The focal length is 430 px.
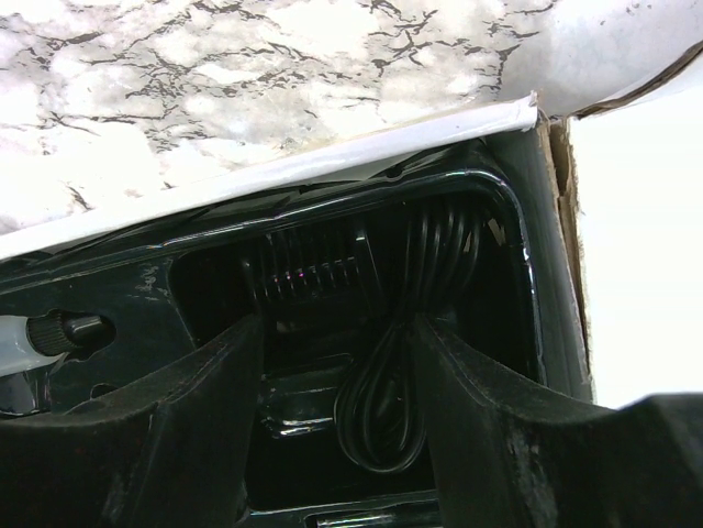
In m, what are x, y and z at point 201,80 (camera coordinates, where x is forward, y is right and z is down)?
(0.153, -0.055, -0.066)

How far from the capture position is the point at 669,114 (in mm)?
93

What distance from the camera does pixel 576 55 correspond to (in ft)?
0.47

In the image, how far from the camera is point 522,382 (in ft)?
0.28

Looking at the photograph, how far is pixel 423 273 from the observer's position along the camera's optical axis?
13.1cm

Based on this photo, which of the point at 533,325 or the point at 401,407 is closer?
the point at 533,325

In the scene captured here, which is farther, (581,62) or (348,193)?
(581,62)

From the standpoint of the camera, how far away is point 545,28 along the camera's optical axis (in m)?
0.14

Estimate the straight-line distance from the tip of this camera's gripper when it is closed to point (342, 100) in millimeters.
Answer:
78

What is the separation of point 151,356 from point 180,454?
66 mm

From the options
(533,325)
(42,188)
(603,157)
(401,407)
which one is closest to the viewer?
(603,157)

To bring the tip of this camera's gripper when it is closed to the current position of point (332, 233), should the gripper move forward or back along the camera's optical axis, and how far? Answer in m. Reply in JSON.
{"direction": "back", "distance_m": 0.018}

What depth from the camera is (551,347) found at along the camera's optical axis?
0.384 ft

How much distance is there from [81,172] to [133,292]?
7.5cm

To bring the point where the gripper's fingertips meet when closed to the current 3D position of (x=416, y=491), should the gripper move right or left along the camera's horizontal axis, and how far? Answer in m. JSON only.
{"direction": "right", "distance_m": 0.027}

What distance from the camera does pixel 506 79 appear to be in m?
0.15

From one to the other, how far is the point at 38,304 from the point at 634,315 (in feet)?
0.55

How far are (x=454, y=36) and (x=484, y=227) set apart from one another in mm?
69

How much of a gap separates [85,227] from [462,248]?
0.11 meters

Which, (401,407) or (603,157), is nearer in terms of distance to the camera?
(603,157)

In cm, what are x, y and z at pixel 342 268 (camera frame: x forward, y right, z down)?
(13.5, -0.4, 0.1)

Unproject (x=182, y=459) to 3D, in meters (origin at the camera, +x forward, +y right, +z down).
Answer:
(0.077, -0.031, 0.035)

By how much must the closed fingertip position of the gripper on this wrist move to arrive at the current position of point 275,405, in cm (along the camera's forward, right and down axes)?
(0.3, -2.2, 2.9)

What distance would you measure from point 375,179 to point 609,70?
0.10 m

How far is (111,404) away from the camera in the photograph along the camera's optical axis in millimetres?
75

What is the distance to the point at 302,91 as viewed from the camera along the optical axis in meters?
0.15

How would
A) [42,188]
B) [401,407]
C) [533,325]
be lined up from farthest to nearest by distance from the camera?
[42,188], [401,407], [533,325]
